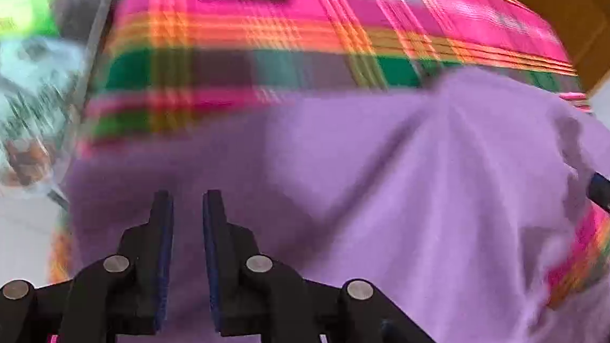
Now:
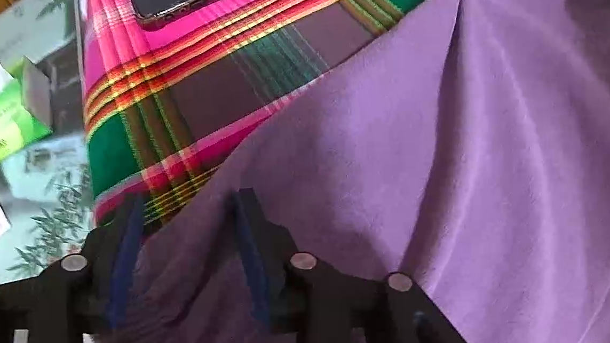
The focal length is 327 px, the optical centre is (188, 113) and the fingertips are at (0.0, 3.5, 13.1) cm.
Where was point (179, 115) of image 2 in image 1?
[195, 71]
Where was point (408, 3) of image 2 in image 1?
[394, 81]
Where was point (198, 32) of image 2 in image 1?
[233, 20]
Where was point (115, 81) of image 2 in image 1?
[158, 20]
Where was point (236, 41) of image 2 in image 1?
[259, 42]
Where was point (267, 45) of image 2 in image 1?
[280, 57]
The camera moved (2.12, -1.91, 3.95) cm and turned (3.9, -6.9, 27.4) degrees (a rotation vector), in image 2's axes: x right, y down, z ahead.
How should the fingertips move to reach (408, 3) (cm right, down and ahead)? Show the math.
In image 1: (394, 81)
Lens distortion: too large to triangulate
Depth ~ 15.1 cm
Right of the camera ~ 12.7 cm
Down from the camera ~ -6.4 cm
From the fingertips = (right, down, depth) - fingertips = (12.7, -6.4, 15.1) - (0.0, 3.5, 13.1) = (12.7, -9.9, 2.0) cm
Would closing now pinch that exact spot? no
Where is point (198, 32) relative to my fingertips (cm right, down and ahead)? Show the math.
In image 1: (233, 20)
Lens distortion: small
With the camera's turn undone = (233, 20) rotated by (-3.9, 6.9, -27.4) degrees = (228, 22)
Disparity in x = 228 - 198 = 30 px
Pixels from centre = 228 - 188 = 40 px
Depth = (focal length * move right - pixels from centre * move ahead) / disparity = (327 * 2.12 - 40 * 3.95) / 30 = (693.24 - 158) / 30 = 535.24 / 30 = 17.8 cm
Right of the camera = (x - centre x) * depth / focal length = (198 - 188) * 17.8 / 327 = 0.5 cm
Down from the camera = (y - centre y) * depth / focal length = (32 - 113) * 17.8 / 327 = -4.4 cm
From the fingertips = (right, down, depth) - fingertips = (0.5, -4.4, 17.8) - (0.0, 3.5, 13.1) = (0.5, -7.9, 4.7) cm
Would closing now pinch that exact spot? no
